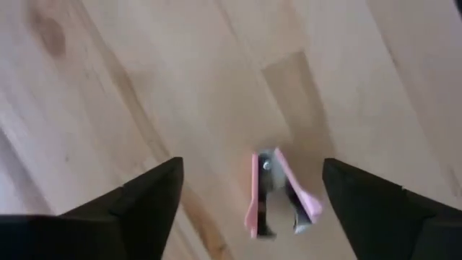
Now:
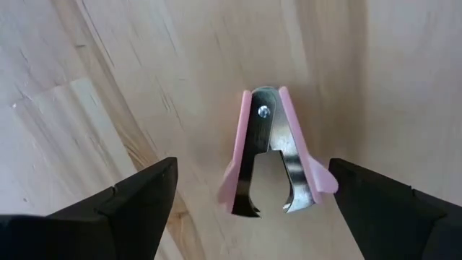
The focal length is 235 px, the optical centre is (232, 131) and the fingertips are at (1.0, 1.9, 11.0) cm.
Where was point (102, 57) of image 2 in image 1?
[162, 145]
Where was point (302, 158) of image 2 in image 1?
[298, 193]
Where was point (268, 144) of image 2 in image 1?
[273, 187]
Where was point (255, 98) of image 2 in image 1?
[260, 158]
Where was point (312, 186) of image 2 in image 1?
[308, 212]
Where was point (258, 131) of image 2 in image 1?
[265, 178]
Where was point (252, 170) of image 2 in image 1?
[266, 203]
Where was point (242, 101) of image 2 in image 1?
[252, 161]
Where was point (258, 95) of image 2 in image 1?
[261, 156]
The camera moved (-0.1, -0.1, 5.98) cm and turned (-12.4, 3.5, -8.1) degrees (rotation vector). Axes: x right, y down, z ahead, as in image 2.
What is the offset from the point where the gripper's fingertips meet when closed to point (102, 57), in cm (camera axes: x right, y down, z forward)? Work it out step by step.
Same point in image 1: (162, 145)
Lens distortion: small
With the camera's turn undone = (162, 145) rotated by (12.4, -3.5, 8.1) degrees = (147, 82)
Disparity in x = 147 - 102 = 45 px
Pixels from centre = 147 - 232 = -85 px
Depth = (focal length × move right - pixels from centre × move ahead) / disparity = (235 × (-0.1) - (-85) × 5.98) / 45 = (-23.5 - (-508.3)) / 45 = 484.8 / 45 = 10.8 cm
Right of the camera ≈ -6.1 cm
Down from the camera ≈ -3.5 cm
From the fingertips = (right, down, depth) - fingertips = (-6.1, -3.5, 10.8) - (1.0, 1.9, 11.0) = (-7.1, -5.4, -0.2) cm
Between the fingers? no
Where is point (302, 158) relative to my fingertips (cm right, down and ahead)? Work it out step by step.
Same point in image 1: (298, 193)
Lens distortion: small
With the camera's turn undone = (298, 193) rotated by (12.4, -3.5, 8.1) degrees = (275, 148)
Disparity in x = 275 - 302 = -27 px
Pixels from centre = 275 - 232 = 43 px
Depth = (focal length × move right - pixels from centre × move ahead) / disparity = (235 × (-0.1) - 43 × 5.98) / (-27) = (-23.5 - 257.14) / (-27) = -280.64 / (-27) = 10.4 cm
Right of the camera = (x - centre x) × depth / focal length = (302 - 232) × 10.4 / 235 = 3.1 cm
Down from the camera = (y - centre y) × depth / focal length = (158 - 131) × 10.4 / 235 = 1.2 cm
From the fingertips = (right, down, depth) - fingertips = (3.1, 1.2, 10.4) - (1.0, 1.9, 11.0) = (2.1, -0.7, -0.6) cm
Between the fingers? maybe
